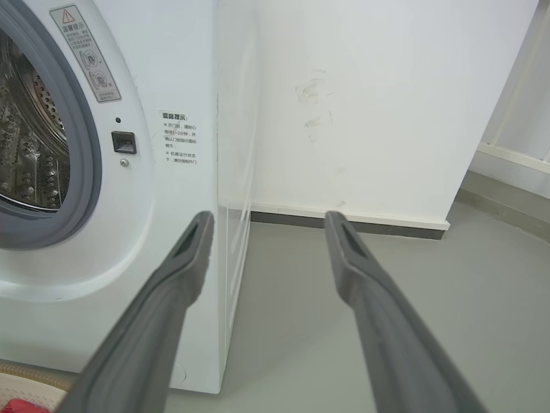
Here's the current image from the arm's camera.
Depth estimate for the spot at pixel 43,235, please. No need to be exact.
35 cm
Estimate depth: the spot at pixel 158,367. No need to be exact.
6 cm
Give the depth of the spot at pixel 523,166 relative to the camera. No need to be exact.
127 cm
